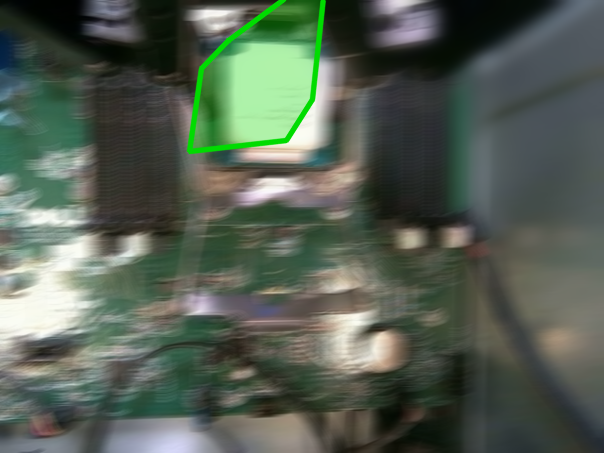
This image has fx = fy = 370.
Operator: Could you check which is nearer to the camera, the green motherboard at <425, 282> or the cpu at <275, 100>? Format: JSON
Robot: {"result": "cpu"}
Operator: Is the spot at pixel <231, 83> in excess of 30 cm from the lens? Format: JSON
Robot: {"result": false}
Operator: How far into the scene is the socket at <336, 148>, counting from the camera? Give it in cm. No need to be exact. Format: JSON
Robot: {"result_cm": 17}
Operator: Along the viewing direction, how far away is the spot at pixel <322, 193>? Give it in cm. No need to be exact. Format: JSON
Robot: {"result_cm": 17}
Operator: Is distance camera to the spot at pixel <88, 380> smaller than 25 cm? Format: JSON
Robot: {"result": true}
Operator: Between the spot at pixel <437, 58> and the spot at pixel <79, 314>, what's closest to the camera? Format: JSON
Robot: {"result": "spot at pixel <437, 58>"}
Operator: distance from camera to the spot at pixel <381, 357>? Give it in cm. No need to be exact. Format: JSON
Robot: {"result_cm": 17}
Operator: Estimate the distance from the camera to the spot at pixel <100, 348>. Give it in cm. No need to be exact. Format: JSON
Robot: {"result_cm": 17}
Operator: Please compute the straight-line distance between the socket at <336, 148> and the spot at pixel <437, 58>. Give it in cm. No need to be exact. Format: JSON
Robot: {"result_cm": 8}
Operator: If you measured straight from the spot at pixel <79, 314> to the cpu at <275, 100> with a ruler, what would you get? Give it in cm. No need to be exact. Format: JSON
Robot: {"result_cm": 13}
